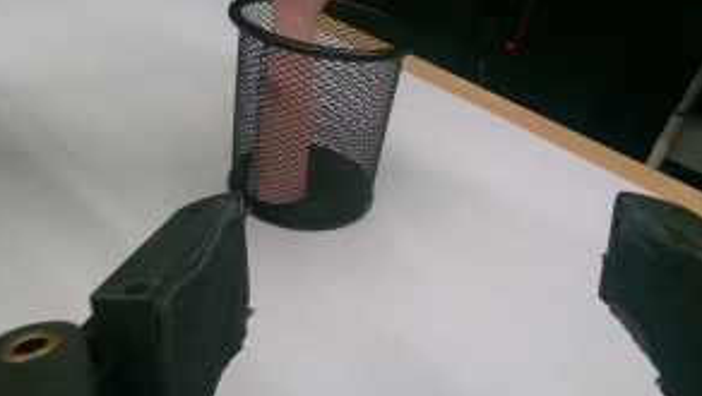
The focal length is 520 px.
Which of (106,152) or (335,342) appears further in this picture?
(106,152)

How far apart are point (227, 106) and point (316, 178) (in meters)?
0.15

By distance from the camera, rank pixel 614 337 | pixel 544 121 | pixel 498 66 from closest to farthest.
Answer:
pixel 614 337 < pixel 544 121 < pixel 498 66

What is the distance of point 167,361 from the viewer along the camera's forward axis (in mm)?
64

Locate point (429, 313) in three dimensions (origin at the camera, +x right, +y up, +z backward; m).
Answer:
(0.036, -0.053, -0.239)

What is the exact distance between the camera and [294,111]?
23.9 cm

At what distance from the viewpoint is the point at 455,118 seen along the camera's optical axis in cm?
42.9

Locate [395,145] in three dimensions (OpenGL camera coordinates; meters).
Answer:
(0.032, 0.038, -0.373)

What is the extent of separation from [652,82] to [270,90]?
1.65m

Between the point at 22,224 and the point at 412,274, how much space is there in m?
0.18

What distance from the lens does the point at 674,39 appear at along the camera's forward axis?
1464 mm

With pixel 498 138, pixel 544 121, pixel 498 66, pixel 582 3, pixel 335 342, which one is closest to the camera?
pixel 335 342

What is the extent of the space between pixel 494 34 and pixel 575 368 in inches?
74.66

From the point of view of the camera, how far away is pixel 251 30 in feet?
0.74

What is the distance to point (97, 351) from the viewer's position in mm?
65

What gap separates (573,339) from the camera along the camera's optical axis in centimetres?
23.9

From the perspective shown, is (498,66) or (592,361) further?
(498,66)

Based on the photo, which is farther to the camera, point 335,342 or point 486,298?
point 486,298

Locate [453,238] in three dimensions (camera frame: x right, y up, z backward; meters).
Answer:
(0.057, -0.023, -0.289)

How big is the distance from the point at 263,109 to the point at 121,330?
0.621 feet

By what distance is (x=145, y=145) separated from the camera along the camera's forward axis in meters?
0.32

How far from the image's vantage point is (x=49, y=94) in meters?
0.35

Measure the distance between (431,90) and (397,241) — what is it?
0.23 metres
